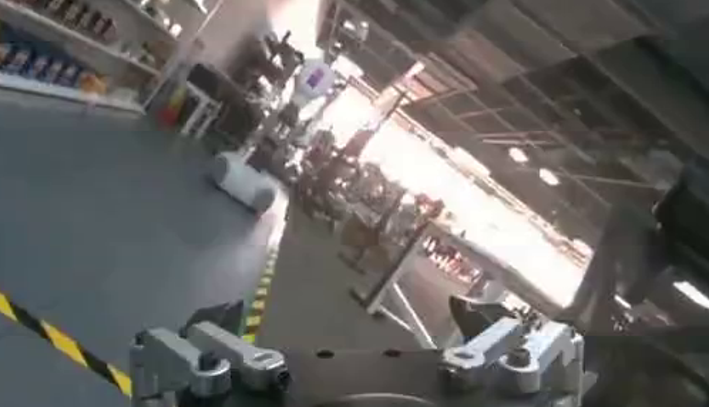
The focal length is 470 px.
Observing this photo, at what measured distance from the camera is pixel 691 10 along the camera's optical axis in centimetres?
295.8

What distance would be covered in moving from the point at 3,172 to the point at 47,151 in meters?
0.43

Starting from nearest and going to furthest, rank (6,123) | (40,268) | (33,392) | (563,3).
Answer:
(33,392) → (40,268) → (6,123) → (563,3)

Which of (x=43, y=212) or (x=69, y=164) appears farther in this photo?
(x=69, y=164)

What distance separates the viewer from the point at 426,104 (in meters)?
5.91

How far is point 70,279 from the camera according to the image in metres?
1.14

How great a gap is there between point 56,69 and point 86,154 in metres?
0.61

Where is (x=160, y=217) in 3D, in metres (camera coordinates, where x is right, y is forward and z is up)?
(-0.880, 2.040, -0.061)

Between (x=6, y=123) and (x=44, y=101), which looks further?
(x=44, y=101)

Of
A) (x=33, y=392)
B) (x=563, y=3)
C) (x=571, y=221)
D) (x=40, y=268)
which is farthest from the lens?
(x=571, y=221)

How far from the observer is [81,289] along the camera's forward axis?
113.9 cm

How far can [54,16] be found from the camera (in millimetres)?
2095

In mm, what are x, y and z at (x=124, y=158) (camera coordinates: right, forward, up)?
(-1256, 2439, 244)

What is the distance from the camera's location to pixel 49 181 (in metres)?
1.55

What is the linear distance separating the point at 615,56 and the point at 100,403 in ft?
13.85

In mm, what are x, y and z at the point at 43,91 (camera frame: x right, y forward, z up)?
(-1582, 2228, 567)

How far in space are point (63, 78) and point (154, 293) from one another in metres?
1.69

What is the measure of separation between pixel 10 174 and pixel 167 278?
59.4cm

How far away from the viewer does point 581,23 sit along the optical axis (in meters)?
3.67

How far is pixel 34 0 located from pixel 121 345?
5.631 ft

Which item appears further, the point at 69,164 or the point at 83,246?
the point at 69,164

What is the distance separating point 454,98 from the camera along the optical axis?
5.94 metres

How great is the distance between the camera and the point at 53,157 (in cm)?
175.8
